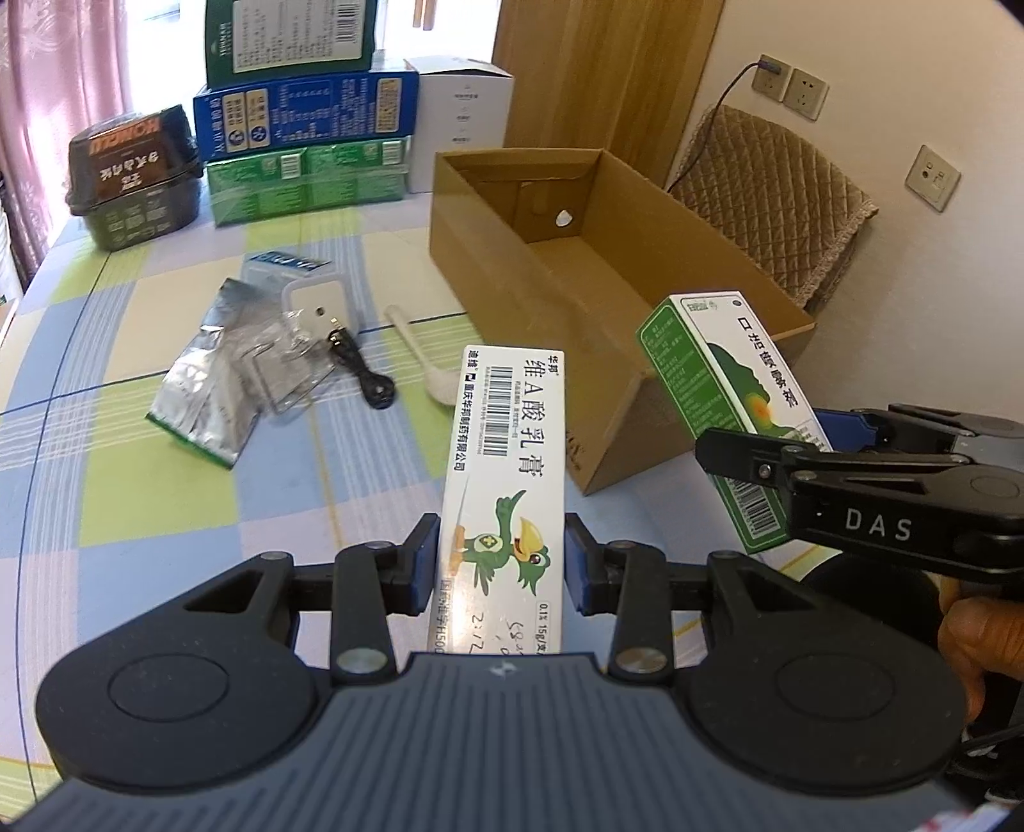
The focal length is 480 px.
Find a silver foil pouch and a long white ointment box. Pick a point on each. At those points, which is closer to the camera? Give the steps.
Silver foil pouch: at (205, 391), depth ≈ 30.7 cm
Long white ointment box: at (512, 448), depth ≈ 15.0 cm
Compare the depths: 15.0 < 30.7
Closer: long white ointment box
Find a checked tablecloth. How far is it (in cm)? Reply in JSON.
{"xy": [160, 512], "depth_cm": 27.5}
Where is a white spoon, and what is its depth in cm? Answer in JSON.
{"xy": [423, 359], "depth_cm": 40.4}
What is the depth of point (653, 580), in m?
0.08
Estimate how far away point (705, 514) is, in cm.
34.5
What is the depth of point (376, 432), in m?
0.35
